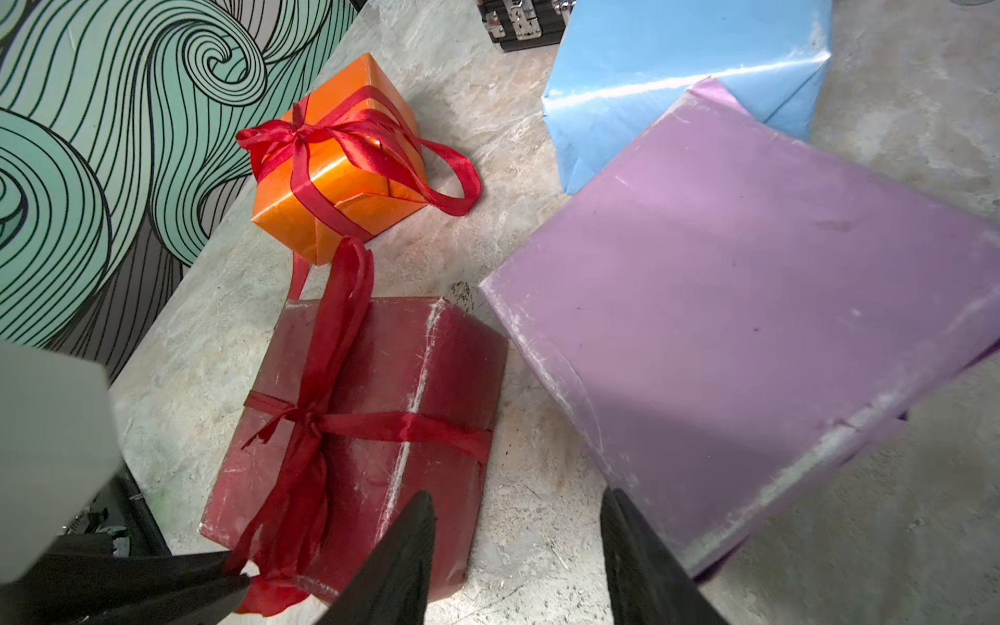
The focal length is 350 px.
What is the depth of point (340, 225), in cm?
32.8
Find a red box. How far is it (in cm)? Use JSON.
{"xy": [433, 367], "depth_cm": 17.4}
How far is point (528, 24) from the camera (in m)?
0.337
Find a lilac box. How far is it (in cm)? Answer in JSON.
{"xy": [757, 325], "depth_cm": 11.9}
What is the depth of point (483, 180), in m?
0.322
